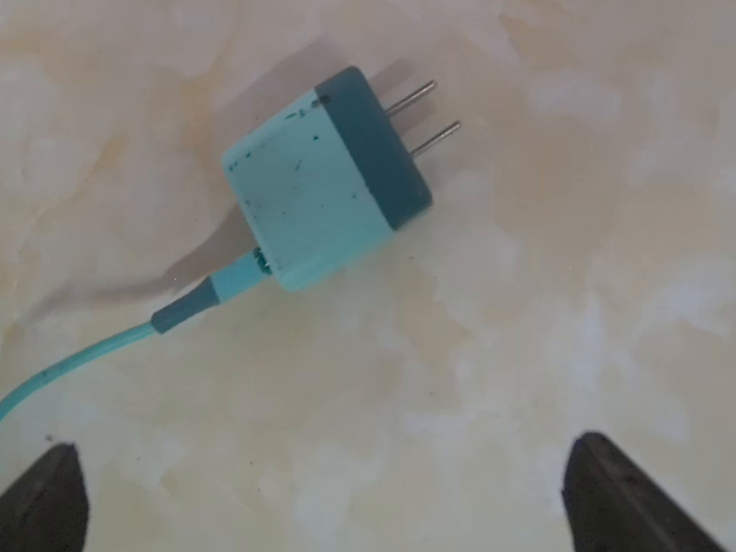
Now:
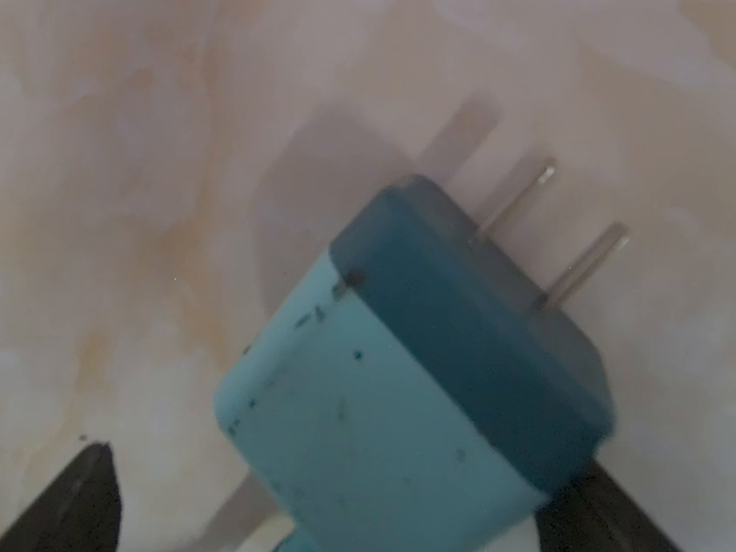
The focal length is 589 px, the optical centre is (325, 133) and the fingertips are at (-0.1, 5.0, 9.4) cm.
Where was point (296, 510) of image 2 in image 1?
[255, 216]
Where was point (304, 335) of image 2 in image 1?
[289, 123]
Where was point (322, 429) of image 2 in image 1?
[284, 173]
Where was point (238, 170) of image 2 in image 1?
[244, 51]
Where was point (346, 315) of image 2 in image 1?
[315, 116]
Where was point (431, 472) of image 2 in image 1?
[336, 203]
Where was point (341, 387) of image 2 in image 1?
[301, 153]
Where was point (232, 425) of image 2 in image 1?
[232, 165]
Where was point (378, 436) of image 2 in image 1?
[314, 180]
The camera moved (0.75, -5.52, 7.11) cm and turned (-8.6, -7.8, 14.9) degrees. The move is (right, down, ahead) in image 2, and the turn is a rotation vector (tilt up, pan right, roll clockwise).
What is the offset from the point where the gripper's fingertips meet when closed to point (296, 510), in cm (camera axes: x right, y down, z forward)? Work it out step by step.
Match in image 1: (255, 216)
Lens distortion: small
Without the rotation = (255, 216) rotated by (8.6, 7.8, -14.9) degrees = (347, 132)
Disparity in y = 132 − 510 = -378 px
Pixels from centre = 132 − 133 = -1 px
Depth = (focal length × move down − pixels from centre × move ahead) / disparity = (589 × (-5.52) − (-1) × 7.11) / (-378) = (-3251.28 − (-7.11)) / (-378) = -3244.17 / (-378) = 8.6 cm
Right of the camera ≈ -0.4 cm
Down from the camera ≈ 5.1 cm
Offset = (right, down, depth) − fingertips = (-0.4, 5.1, 8.6) − (-0.1, 5.0, 9.4) = (-0.3, 0.1, -0.8) cm
Between the fingers? yes
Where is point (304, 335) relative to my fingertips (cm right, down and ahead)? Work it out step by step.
Match in image 1: (289, 123)
Lens distortion: small
Without the rotation = (289, 123) rotated by (8.6, 7.8, -14.9) degrees = (356, 34)
Disparity in y = 34 − 335 = -301 px
Pixels from centre = 34 − 133 = -99 px
Depth = (focal length × move down − pixels from centre × move ahead) / disparity = (589 × (-5.52) − (-99) × 7.11) / (-301) = (-3251.28 − (-703.89)) / (-301) = -2547.39 / (-301) = 8.5 cm
Right of the camera ≈ -0.3 cm
Down from the camera ≈ 2.7 cm
Offset = (right, down, depth) − fingertips = (-0.3, 2.7, 8.5) − (-0.1, 5.0, 9.4) = (-0.2, -2.3, -0.9) cm
Between the fingers? no
